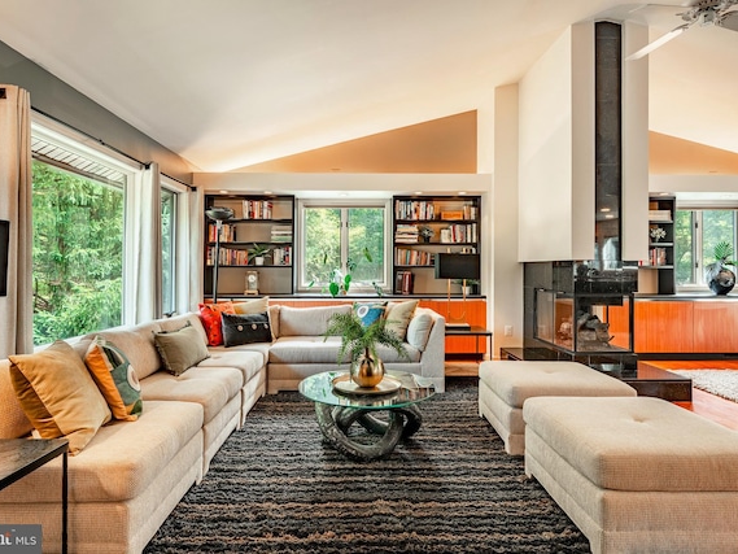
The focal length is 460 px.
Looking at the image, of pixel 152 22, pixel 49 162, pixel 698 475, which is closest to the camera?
pixel 698 475

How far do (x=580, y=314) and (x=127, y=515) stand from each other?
4.02 meters

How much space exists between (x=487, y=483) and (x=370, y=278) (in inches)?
170

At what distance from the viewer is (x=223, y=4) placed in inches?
108

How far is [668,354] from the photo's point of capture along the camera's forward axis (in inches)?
232

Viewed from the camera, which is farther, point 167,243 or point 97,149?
point 167,243

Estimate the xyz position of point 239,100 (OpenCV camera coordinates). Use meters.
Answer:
(-1.18, -1.60, 4.12)

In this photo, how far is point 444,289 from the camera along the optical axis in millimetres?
6544

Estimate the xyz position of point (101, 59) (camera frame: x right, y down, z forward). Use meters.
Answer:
(-1.71, -1.40, 2.91)

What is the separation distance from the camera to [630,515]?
5.65ft

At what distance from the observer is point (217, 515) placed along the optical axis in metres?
2.07

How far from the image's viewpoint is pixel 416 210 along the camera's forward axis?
20.7 ft

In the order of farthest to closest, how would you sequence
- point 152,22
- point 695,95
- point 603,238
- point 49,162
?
point 695,95, point 603,238, point 49,162, point 152,22

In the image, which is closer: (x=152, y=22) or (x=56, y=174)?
(x=152, y=22)

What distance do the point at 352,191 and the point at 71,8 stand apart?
3931 mm

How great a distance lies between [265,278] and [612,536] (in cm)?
541

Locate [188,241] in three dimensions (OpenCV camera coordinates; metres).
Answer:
(-2.17, -0.42, 5.48)

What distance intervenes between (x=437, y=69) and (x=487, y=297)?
293 cm

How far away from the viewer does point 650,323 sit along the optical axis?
230 inches

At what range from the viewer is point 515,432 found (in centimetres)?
278

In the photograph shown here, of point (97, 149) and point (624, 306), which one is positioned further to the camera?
point (624, 306)

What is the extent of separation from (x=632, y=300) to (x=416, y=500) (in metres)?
3.28

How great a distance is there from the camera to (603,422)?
2061mm
